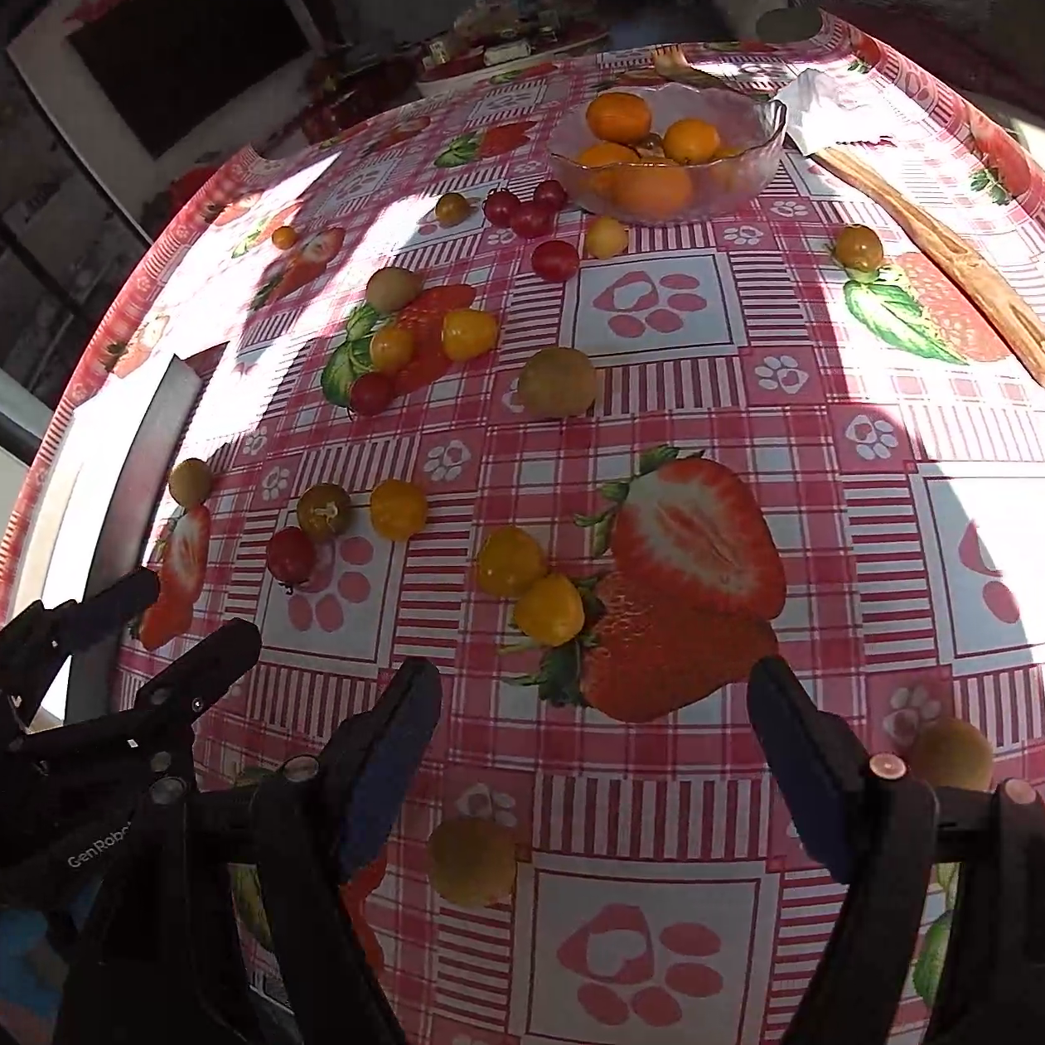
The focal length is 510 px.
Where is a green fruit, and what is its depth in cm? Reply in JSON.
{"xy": [553, 383], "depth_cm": 16.7}
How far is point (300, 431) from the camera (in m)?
0.22
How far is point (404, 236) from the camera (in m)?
0.27
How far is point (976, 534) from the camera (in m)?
0.14
